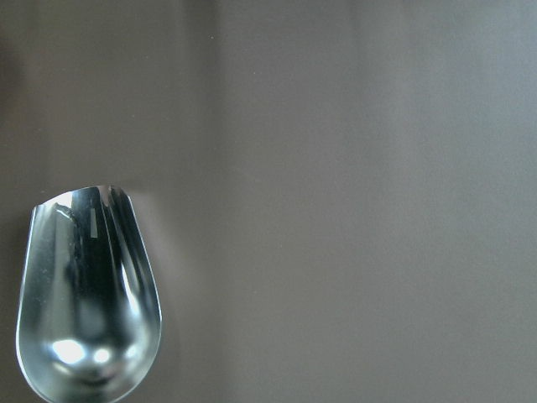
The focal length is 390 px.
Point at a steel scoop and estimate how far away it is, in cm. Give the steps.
Location: (88, 323)
Endpoints: (21, 294), (157, 294)
Span in pixels = 157 - 21 = 136 px
Physical span ≈ 9.0 cm
Distance = focal length · physical span / span in pixels = 390 · 9.0 / 136 = 25.8 cm
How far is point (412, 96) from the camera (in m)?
0.287
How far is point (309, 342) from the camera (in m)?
0.290
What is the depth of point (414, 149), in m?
0.287
